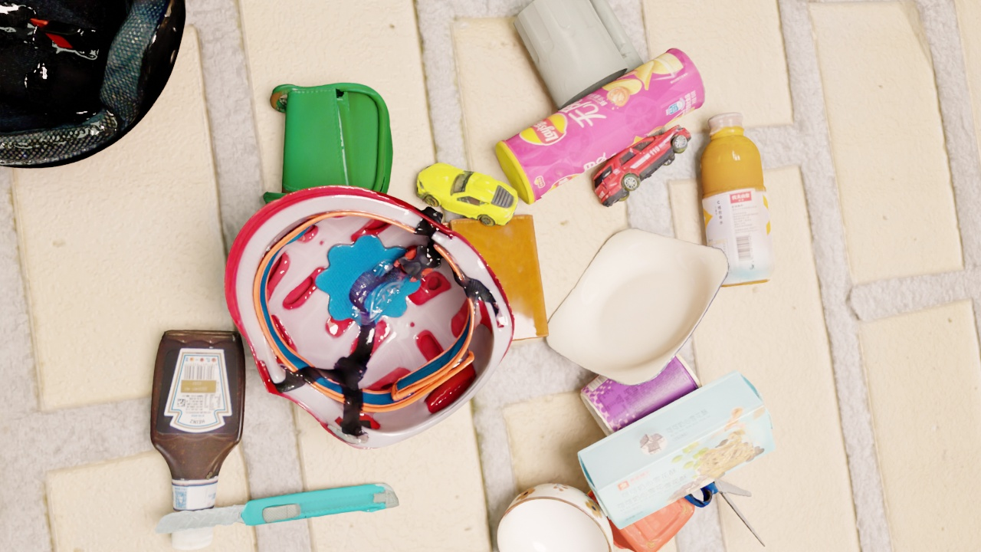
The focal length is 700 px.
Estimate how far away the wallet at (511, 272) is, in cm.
72.1
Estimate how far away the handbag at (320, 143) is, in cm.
68.1
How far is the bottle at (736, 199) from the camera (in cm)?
77.7
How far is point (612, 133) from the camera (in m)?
0.689
